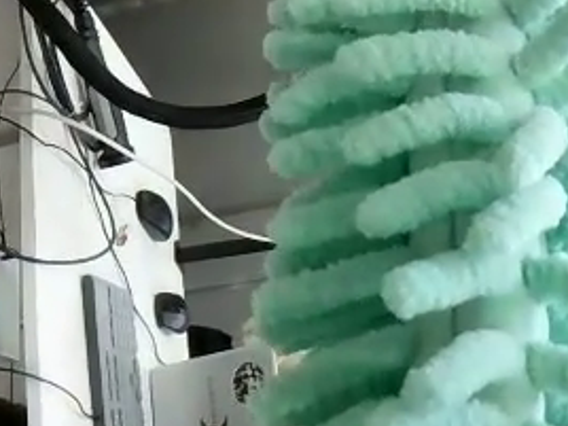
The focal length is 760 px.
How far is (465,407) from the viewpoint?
9.1 cm

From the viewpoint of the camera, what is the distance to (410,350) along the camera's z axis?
0.331 ft

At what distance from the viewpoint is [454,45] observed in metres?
0.107

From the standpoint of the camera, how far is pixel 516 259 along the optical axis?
9.7 centimetres

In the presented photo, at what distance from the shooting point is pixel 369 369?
0.103 meters

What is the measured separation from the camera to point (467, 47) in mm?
107

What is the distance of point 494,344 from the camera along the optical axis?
0.308ft

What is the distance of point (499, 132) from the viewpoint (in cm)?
10.4

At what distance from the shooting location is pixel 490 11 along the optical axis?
0.110 metres
